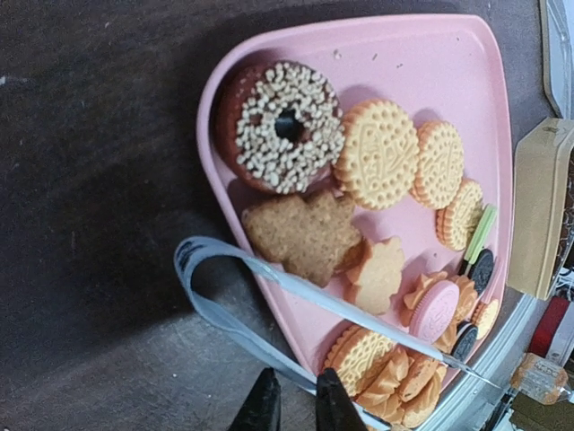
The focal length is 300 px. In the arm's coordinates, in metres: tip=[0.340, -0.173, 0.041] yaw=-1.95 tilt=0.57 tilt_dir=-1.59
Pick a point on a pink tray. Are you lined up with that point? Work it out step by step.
Pink tray: pixel (431, 63)
Going straight down, the gripper lands at: (262, 341)
Gap right in the picture ~ 0.104 m
Gap up in the picture ~ 0.128 m
Picture right, in the arm's axes = (cos(yaw), sin(yaw)) = (cos(-1.95), sin(-1.95)) = (-0.370, -0.929)
Picture up, in the arm's axes = (-sin(yaw), cos(yaw)) = (0.929, -0.370)
Move = gap right * picture right + gap up * picture up = 0.104 * (-0.370, -0.929) + 0.128 * (0.929, -0.370) = (0.080, -0.144) m
New position = tip + move = (0.340, -0.173) + (0.080, -0.144) = (0.420, -0.317) m
Length of the move = sqrt(0.080**2 + (-0.144)**2) = 0.165 m
Lined up (within 0.02 m)? 0.165 >= 0.02, so no
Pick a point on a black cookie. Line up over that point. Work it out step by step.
Black cookie: pixel (481, 271)
Going straight down, the gripper lands at: (262, 341)
Gap right in the picture ~ 0.184 m
Gap up in the picture ~ -0.011 m (as if seen from straight overhead; perspective puts the point's pixel above the landing spot)
Picture right, in the arm's axes = (cos(yaw), sin(yaw)) = (cos(-1.95), sin(-1.95)) = (-0.370, -0.929)
Picture up, in the arm's axes = (-sin(yaw), cos(yaw)) = (0.929, -0.370)
Move = gap right * picture right + gap up * picture up = 0.184 * (-0.370, -0.929) + (-0.011) * (0.929, -0.370) = (-0.078, -0.167) m
New position = tip + move = (0.340, -0.173) + (-0.078, -0.167) = (0.262, -0.340) m
Length of the move = sqrt((-0.078)**2 + (-0.167)**2) = 0.184 m
Lined up before moving (within 0.02 m)? 0.184 >= 0.02, so no
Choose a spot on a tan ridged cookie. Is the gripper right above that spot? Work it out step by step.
Tan ridged cookie: pixel (375, 166)
Going straight down, the gripper lands at: (262, 341)
Gap right in the picture ~ 0.049 m
Gap up in the picture ~ 0.068 m
Picture right, in the arm's axes = (cos(yaw), sin(yaw)) = (cos(-1.95), sin(-1.95)) = (-0.370, -0.929)
Picture up, in the arm's axes = (-sin(yaw), cos(yaw)) = (0.929, -0.370)
Move = gap right * picture right + gap up * picture up = 0.049 * (-0.370, -0.929) + 0.068 * (0.929, -0.370) = (0.045, -0.071) m
New position = tip + move = (0.340, -0.173) + (0.045, -0.071) = (0.385, -0.244) m
Length of the move = sqrt(0.045**2 + (-0.071)**2) = 0.084 m
Lined up (within 0.02 m)? 0.084 >= 0.02, so no
